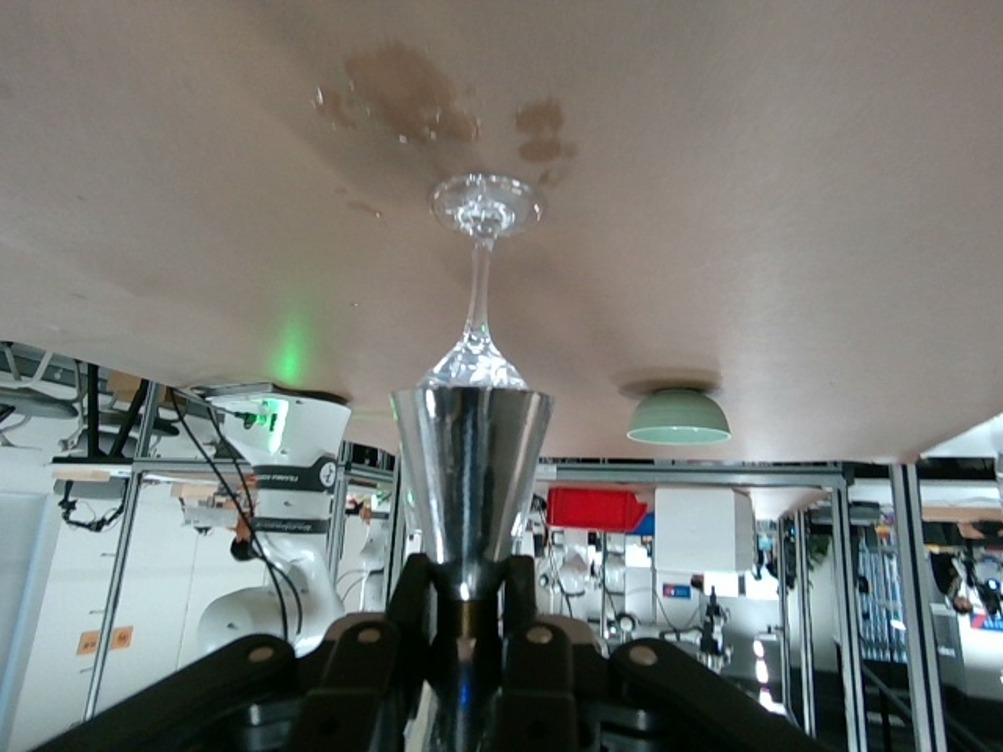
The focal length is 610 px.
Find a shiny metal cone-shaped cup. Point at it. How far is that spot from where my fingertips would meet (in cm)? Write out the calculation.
Where the fingertips would meet: at (468, 612), depth ≈ 16.4 cm
Shiny metal cone-shaped cup: at (472, 439), depth ≈ 13.5 cm
Forward = object depth − fingertip depth = 13.5 − 16.4 = -2.9 cm
Right of the fingertips ≈ 0.3 cm
Down from the fingertips ≈ -5.0 cm
Distance = √(forward² + right² + down²) = √((-2.9)² + 0.3² + (-5.0)²) = 5.8 cm
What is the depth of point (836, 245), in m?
0.394
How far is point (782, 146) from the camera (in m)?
0.300
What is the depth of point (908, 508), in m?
1.230
